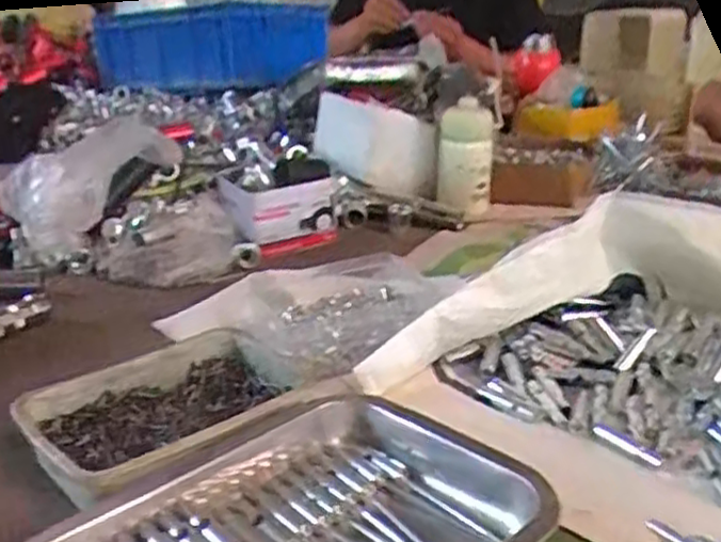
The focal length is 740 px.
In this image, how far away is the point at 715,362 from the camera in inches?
22.19

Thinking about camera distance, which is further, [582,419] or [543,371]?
[543,371]

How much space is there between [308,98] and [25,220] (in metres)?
0.420

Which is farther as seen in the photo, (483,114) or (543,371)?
(483,114)

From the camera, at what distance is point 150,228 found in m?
0.819

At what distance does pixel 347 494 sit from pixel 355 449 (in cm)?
4.5

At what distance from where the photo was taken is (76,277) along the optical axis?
2.608 ft

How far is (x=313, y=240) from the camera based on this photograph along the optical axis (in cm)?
86.7

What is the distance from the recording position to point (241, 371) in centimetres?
56.2

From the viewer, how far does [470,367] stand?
0.599m

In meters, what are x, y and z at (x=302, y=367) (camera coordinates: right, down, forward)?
(-0.046, 0.076, 0.581)

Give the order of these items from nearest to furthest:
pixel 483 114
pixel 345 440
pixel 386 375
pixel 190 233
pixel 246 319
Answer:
pixel 345 440 < pixel 386 375 < pixel 246 319 < pixel 190 233 < pixel 483 114

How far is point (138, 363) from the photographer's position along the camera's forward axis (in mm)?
540

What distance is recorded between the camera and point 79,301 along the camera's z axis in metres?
0.734

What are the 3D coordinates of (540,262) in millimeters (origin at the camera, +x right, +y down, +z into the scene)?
(137, -6, 567)

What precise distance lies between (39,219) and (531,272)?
1.696 feet

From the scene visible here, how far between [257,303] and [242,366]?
5.20 inches

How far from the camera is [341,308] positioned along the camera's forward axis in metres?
0.665

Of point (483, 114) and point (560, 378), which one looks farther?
point (483, 114)

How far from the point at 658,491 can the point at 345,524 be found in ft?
0.641

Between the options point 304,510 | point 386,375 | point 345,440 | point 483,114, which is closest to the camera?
point 304,510

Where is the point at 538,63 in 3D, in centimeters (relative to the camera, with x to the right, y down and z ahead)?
(30.9, -36.1, 128.9)

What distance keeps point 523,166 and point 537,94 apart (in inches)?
7.28
